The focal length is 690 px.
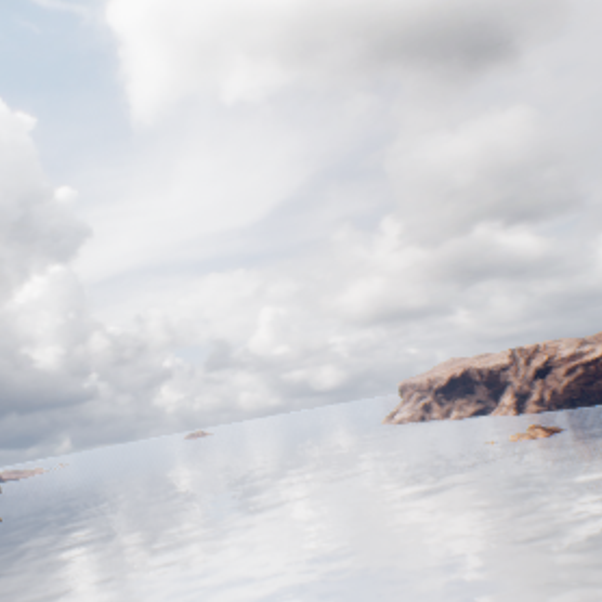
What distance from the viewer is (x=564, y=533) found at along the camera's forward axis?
203 ft

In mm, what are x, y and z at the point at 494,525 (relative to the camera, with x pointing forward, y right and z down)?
(68417, 16383, 21030)

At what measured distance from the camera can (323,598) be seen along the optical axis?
172 feet

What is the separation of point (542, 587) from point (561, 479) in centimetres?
3912

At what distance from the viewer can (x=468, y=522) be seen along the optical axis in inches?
2785

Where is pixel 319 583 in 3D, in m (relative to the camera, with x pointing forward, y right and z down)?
(56.58, 0.71, 23.03)

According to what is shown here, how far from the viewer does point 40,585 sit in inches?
2732

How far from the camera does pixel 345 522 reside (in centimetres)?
7925

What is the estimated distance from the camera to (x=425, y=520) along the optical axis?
7444cm

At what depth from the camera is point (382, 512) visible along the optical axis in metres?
82.3

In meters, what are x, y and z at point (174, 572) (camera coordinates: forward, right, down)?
(66.82, -13.08, 27.42)

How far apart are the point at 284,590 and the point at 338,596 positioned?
17.8ft

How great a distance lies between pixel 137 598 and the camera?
5915cm

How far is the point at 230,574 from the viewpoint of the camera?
63101 mm
